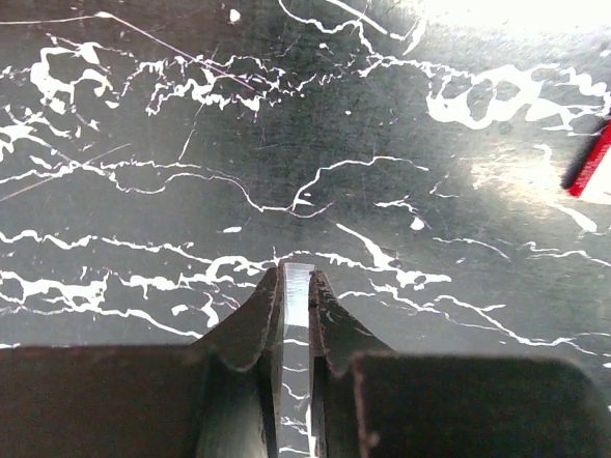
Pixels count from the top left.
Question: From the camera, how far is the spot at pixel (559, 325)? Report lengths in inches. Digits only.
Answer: 8.3

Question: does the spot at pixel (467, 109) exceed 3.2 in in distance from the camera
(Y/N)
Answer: Y

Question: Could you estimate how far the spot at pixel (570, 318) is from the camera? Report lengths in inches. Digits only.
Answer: 8.2

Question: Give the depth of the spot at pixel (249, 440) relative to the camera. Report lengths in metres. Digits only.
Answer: 0.076

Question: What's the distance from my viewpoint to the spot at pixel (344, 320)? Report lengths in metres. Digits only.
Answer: 0.096

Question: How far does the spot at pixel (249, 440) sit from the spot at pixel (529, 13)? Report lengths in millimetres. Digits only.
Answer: 175

